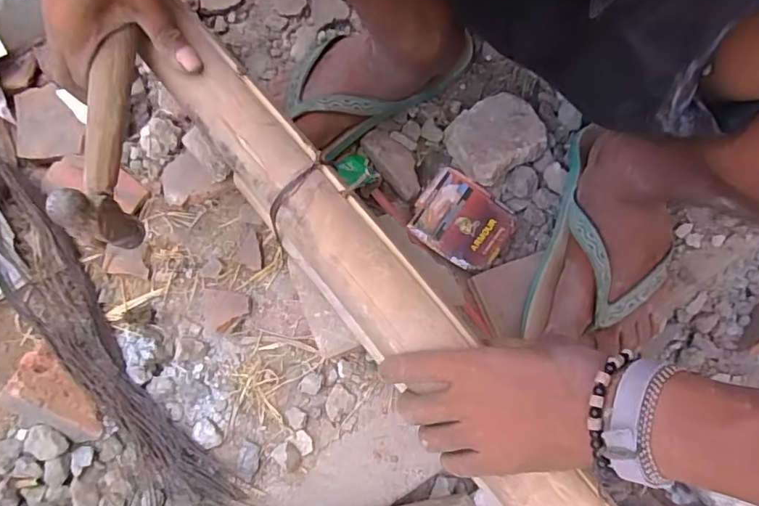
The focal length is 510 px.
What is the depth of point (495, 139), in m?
0.507
